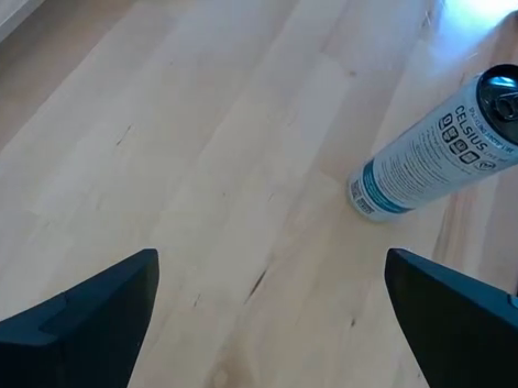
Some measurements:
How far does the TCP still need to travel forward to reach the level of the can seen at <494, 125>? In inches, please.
3.8 in along the approach axis.
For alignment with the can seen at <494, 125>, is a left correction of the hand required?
no
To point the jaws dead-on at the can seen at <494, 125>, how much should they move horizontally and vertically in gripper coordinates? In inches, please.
It's 5.1 in right and 1.1 in up in the gripper's frame.
